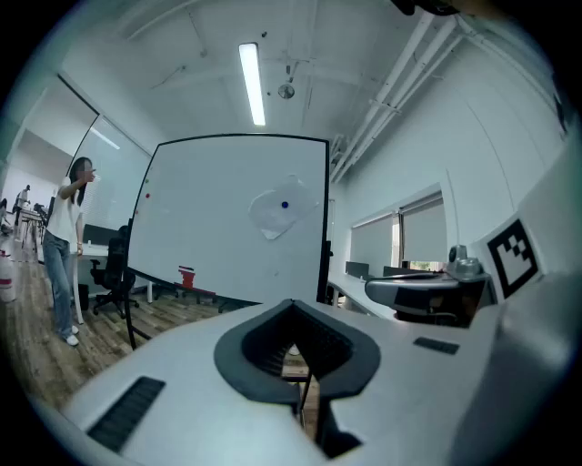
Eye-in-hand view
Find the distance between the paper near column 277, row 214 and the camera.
Roughly 0.61 m from the viewpoint.
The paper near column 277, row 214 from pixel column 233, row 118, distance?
Somewhere around 2.93 m.
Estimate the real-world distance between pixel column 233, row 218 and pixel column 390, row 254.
Best guess: 2.03 m.
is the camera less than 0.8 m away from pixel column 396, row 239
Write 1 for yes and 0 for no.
0
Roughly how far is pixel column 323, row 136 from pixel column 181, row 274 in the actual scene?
That's roughly 3.10 m.
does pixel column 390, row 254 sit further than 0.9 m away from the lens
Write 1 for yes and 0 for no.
1
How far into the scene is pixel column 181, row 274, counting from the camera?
Its depth is about 0.56 m.
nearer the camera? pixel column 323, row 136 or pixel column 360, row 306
Pixel column 360, row 306 is closer.
